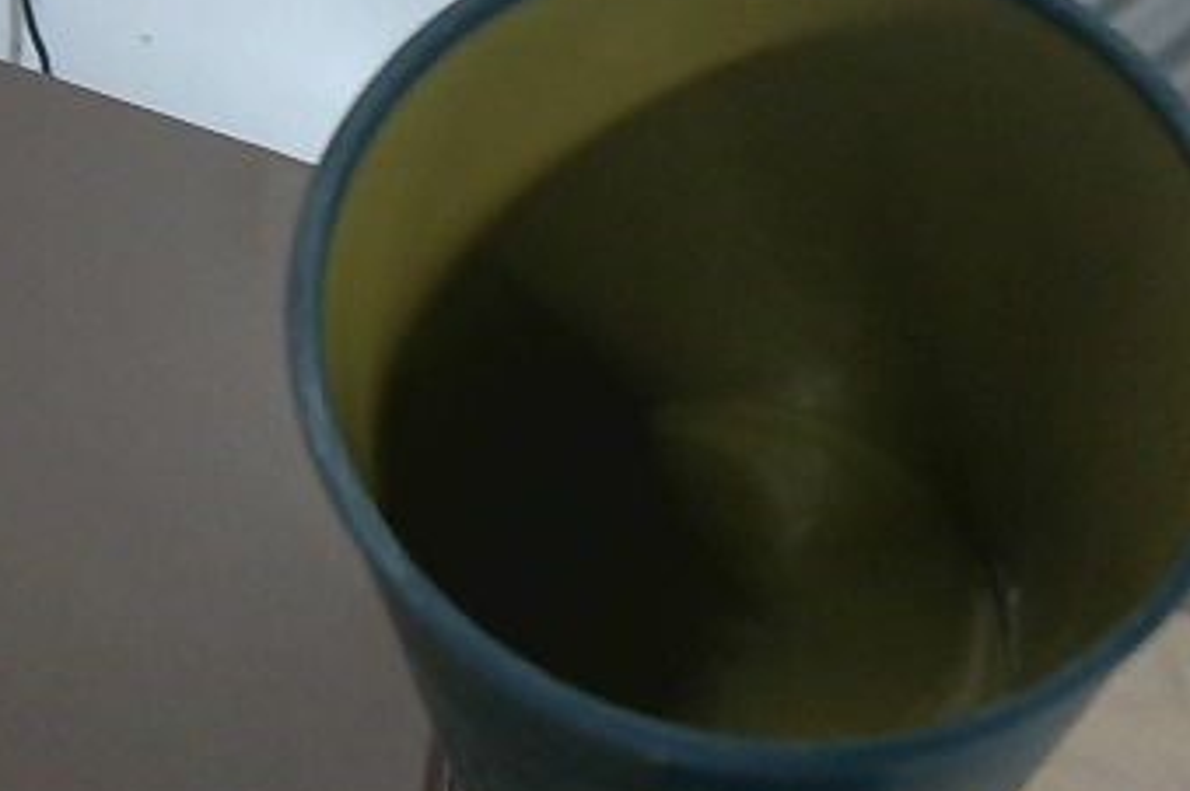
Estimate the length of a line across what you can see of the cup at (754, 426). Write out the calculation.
Real size ≈ 6.7 cm
Edges: (332, 139), (1110, 669)
Size in the image = √((1110 - 332)² + (669 - 139)²) = 941 px
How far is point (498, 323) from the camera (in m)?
0.171
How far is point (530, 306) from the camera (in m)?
0.172
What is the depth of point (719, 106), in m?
0.158
